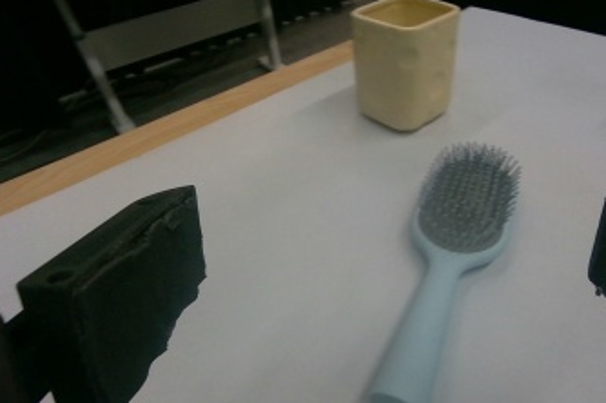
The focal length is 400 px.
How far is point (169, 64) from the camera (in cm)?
213.5
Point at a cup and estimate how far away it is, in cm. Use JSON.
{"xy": [405, 57], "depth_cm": 35.2}
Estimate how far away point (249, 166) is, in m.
0.388
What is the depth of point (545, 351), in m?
0.235
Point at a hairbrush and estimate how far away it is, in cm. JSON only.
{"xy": [450, 242], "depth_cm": 27.2}
